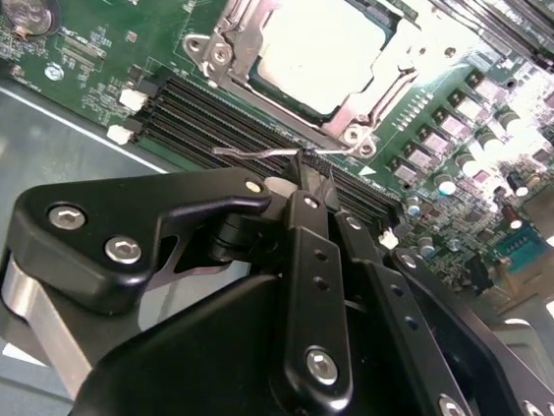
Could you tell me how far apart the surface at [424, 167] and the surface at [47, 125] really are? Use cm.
19 centimetres

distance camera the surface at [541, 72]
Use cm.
16 centimetres

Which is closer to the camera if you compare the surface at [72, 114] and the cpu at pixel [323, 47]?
The cpu at pixel [323, 47]

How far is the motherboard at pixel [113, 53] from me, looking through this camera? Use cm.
17 centimetres

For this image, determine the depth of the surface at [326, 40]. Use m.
0.15 metres

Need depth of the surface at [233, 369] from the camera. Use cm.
7 centimetres

